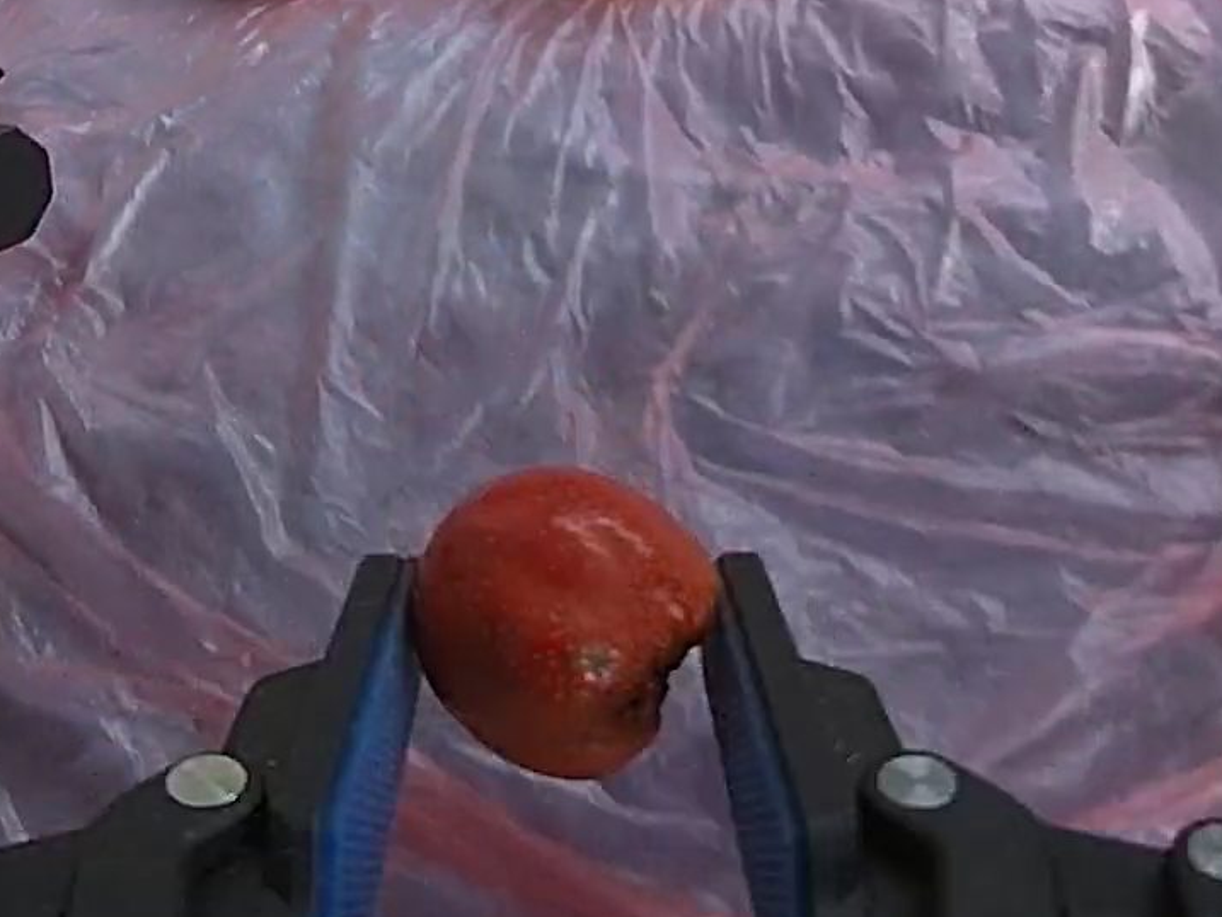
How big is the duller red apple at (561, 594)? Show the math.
True size ≈ 3.2 cm
Endpoints: (485, 746), (619, 481)
Size in the image = √((619 − 485)² + (746 − 481)²) = 297 px
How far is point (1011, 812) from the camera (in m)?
0.072
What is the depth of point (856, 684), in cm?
9.3
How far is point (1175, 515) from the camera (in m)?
0.138
